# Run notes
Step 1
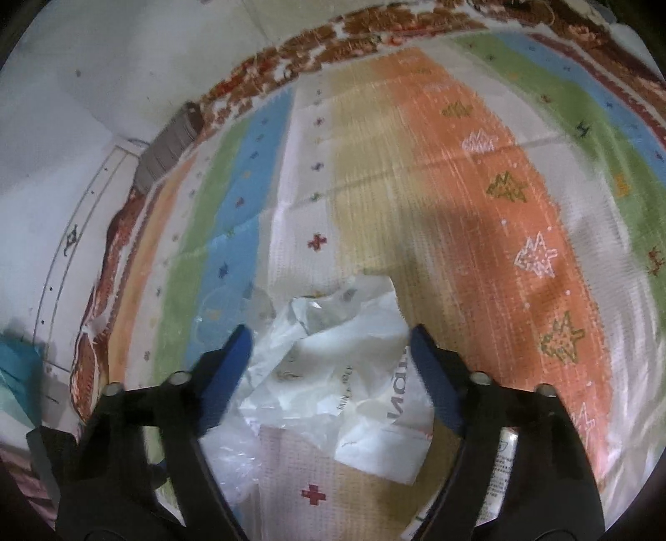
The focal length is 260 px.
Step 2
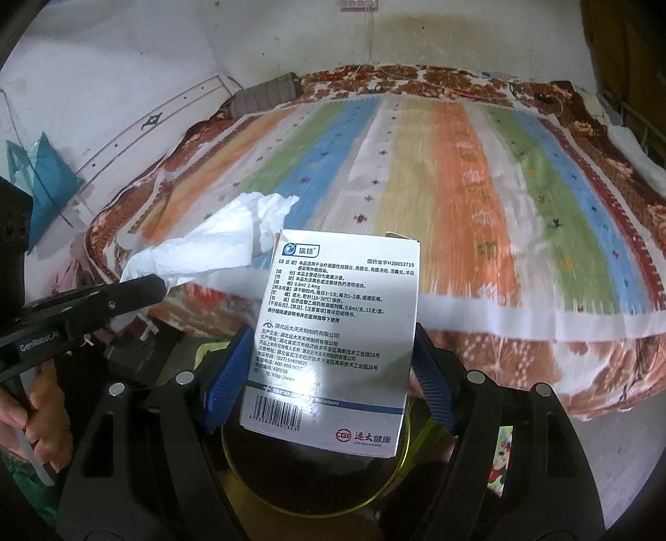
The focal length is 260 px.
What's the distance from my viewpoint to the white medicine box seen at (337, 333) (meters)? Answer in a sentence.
The distance from the camera to the white medicine box seen at (337, 333) is 0.104 meters.
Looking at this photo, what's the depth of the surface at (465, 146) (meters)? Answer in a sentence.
From the viewpoint of this photo, the surface at (465, 146) is 0.487 meters away.
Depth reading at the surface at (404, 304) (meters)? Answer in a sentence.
The estimated depth of the surface at (404, 304) from the camera is 0.104 meters.
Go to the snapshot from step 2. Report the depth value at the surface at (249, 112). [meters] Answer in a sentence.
The distance from the camera to the surface at (249, 112) is 1.052 meters.
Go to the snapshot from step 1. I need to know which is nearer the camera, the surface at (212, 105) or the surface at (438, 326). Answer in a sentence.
Between the surface at (212, 105) and the surface at (438, 326), the lens is nearest to the surface at (438, 326).
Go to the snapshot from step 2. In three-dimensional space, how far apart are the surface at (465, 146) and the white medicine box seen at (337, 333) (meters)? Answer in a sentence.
The estimated distance from the white medicine box seen at (337, 333) to the surface at (465, 146) is 0.576 meters.
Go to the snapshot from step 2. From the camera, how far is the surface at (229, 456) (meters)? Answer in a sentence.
The distance between the lens and the surface at (229, 456) is 0.246 meters.
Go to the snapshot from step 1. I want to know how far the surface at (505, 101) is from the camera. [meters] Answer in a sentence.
In camera coordinates, the surface at (505, 101) has a depth of 0.218 meters.
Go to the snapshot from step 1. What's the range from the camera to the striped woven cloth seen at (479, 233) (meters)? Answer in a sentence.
The striped woven cloth seen at (479, 233) has a depth from the camera of 0.179 meters.
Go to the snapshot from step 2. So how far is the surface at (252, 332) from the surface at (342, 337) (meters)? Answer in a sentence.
The real-world distance between the surface at (252, 332) and the surface at (342, 337) is approximately 0.040 meters.
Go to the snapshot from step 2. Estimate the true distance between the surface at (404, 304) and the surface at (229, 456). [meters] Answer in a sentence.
The surface at (404, 304) and the surface at (229, 456) are 0.321 meters apart.
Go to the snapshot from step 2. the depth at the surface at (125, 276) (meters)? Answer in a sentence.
The surface at (125, 276) has a depth from the camera of 0.126 meters.
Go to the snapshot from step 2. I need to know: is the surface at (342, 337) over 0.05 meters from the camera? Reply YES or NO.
YES
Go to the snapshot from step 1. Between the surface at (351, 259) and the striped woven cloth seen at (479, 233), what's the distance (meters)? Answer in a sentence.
The direct distance between the surface at (351, 259) and the striped woven cloth seen at (479, 233) works out to 0.113 meters.
